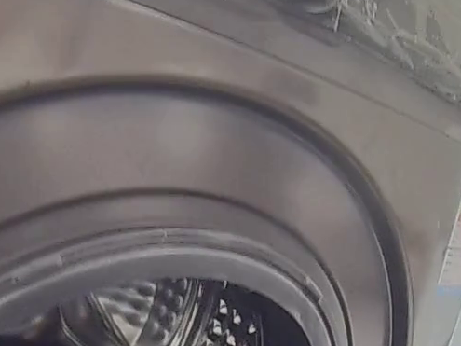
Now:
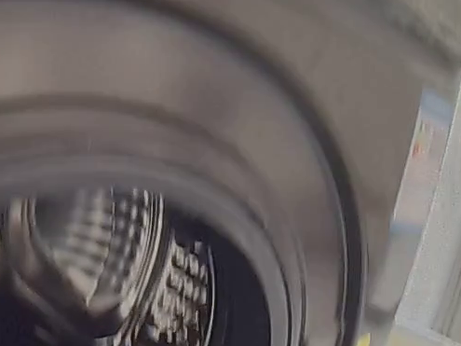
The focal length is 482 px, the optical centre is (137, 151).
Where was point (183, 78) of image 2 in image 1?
[252, 168]
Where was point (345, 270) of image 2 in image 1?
[390, 337]
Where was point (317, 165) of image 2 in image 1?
[370, 239]
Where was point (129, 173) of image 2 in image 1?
[200, 262]
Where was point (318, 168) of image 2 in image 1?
[371, 241]
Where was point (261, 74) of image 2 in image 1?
[323, 158]
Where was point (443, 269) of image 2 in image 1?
out of view
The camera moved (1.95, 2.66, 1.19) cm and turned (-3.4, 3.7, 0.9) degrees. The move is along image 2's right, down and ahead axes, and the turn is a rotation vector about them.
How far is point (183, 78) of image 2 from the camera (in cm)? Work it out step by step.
In image 1: (252, 168)
Lens distortion: small
Corrected for the turn = (252, 168) rotated by (3.4, -3.7, -0.9) degrees = (220, 138)
Disparity in y = 138 − 78 = 60 px
Pixels from centre = 138 − 151 = -13 px
Depth = (focal length × move down − pixels from centre × move ahead) / disparity = (482 × 2.66 − (-13) × 1.19) / 60 = (1282.12 − (-15.47)) / 60 = 1297.59 / 60 = 21.6 cm
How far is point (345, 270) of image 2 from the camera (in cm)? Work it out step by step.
In image 1: (390, 337)
Lens distortion: too large to triangulate
Depth ≈ 31.9 cm
